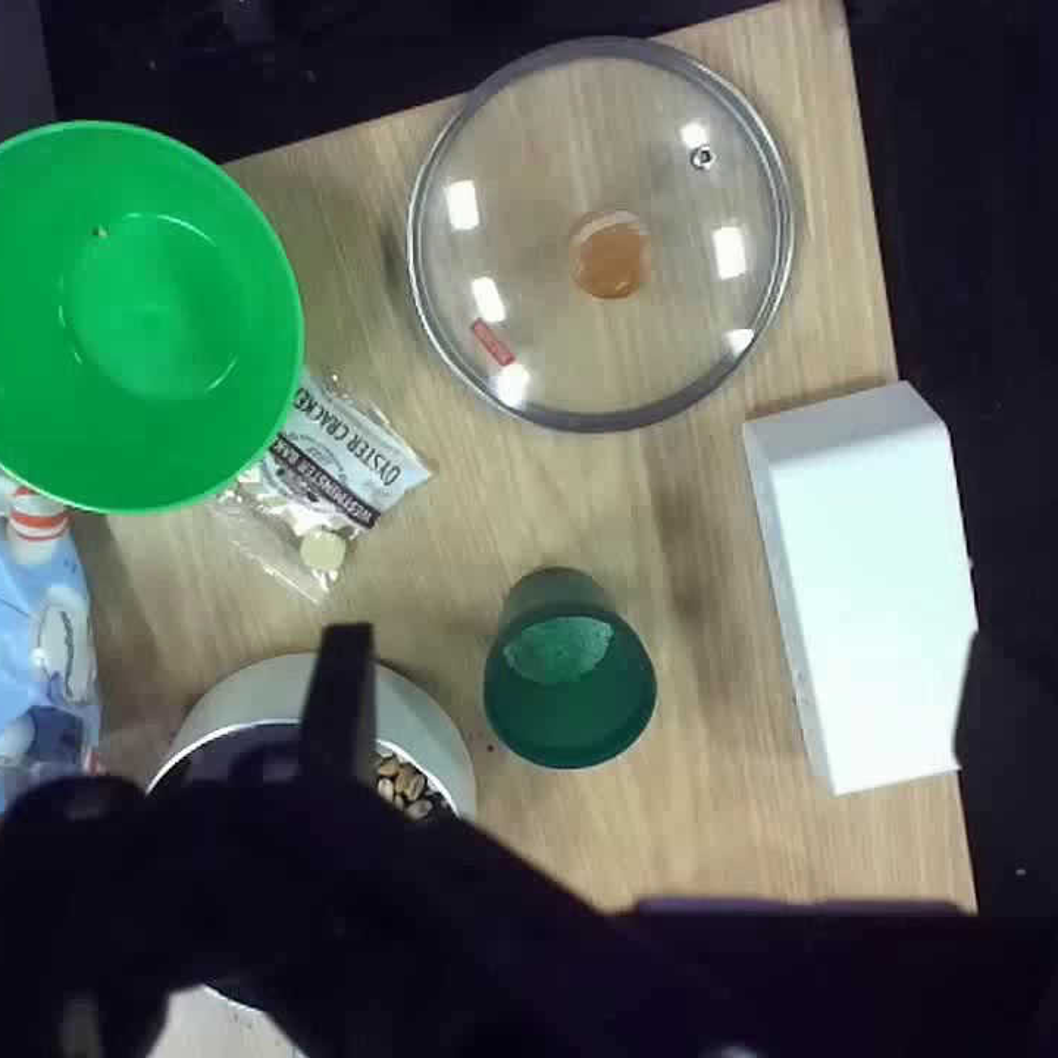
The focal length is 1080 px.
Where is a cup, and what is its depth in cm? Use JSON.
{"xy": [569, 681], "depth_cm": 55.5}
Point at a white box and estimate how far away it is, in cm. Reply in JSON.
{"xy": [850, 457], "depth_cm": 46.6}
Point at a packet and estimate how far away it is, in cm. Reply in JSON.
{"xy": [334, 472], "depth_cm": 51.1}
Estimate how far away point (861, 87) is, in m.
1.202
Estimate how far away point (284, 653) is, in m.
0.562
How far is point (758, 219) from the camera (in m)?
0.487
